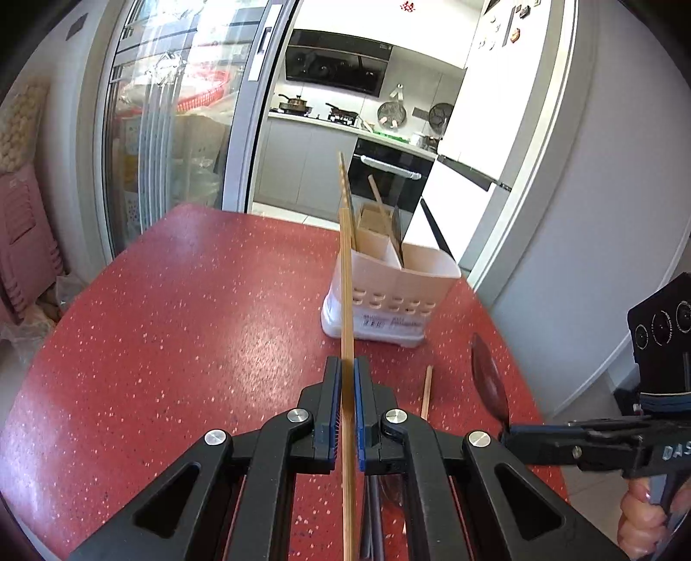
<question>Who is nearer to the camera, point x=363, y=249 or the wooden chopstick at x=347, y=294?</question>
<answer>wooden chopstick at x=347, y=294</answer>
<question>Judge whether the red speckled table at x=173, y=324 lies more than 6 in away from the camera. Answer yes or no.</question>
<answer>Yes</answer>
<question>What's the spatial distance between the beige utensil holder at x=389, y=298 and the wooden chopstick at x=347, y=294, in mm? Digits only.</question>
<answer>188</answer>
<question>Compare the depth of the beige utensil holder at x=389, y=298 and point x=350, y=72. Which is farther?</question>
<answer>point x=350, y=72</answer>
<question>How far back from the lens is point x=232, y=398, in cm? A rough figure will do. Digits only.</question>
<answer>25</answer>
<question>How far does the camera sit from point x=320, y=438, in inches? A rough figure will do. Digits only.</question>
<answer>3</answer>
